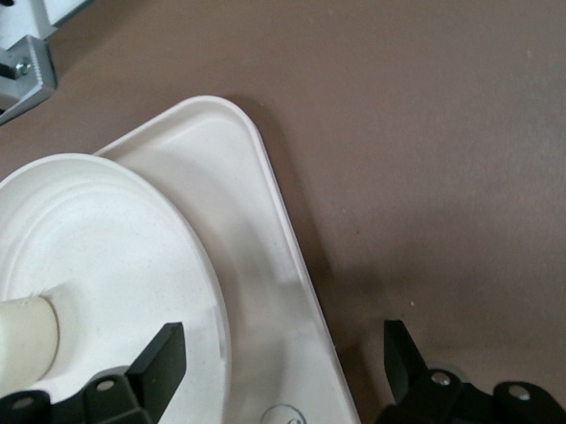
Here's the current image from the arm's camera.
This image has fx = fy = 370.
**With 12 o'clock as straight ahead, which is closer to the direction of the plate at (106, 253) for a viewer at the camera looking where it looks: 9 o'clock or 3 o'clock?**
9 o'clock

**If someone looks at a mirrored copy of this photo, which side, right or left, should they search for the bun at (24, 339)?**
right

